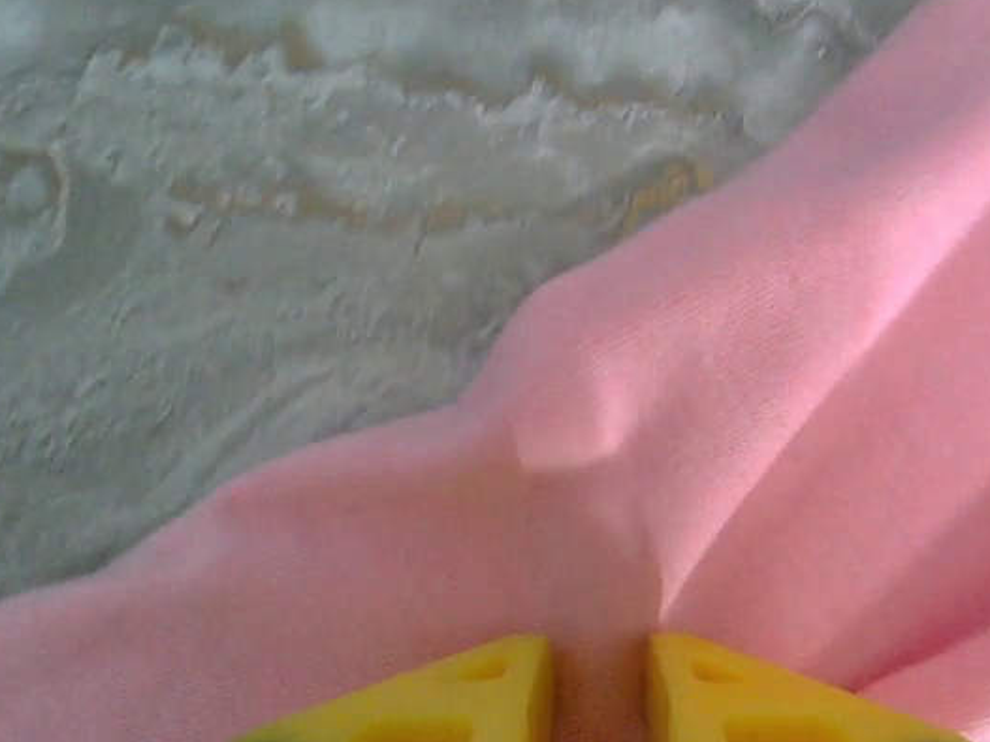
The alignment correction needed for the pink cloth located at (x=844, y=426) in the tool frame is 3.0cm to the right and 3.0cm up.
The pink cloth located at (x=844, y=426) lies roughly 4.4cm from the fingertips.
